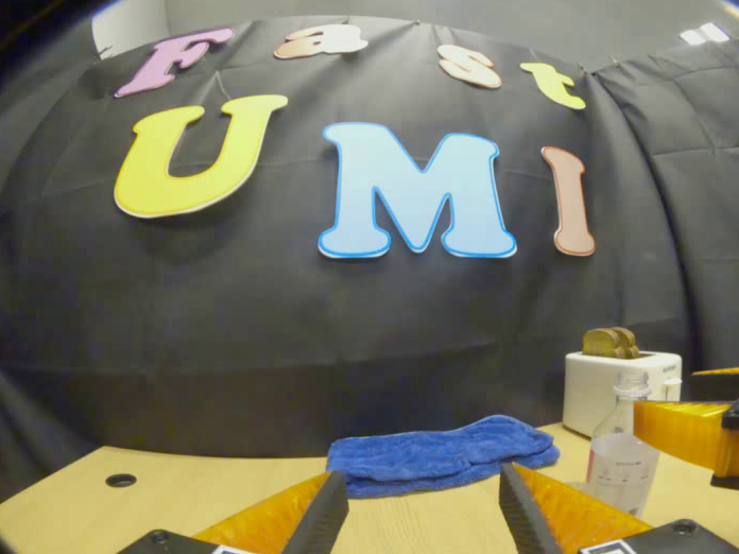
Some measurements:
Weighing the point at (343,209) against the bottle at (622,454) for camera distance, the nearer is the bottle at (622,454).
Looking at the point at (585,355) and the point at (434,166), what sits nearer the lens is the point at (585,355).
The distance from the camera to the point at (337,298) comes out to 0.557 m.
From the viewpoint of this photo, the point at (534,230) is 0.631 m away.
